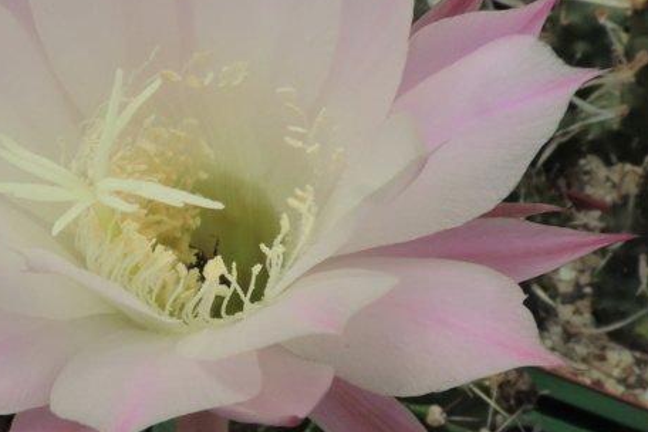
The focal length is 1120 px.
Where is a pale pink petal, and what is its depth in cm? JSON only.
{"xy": [500, 246], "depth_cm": 17.2}
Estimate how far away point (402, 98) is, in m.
0.174
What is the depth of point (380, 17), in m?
0.173
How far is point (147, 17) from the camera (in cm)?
19.2
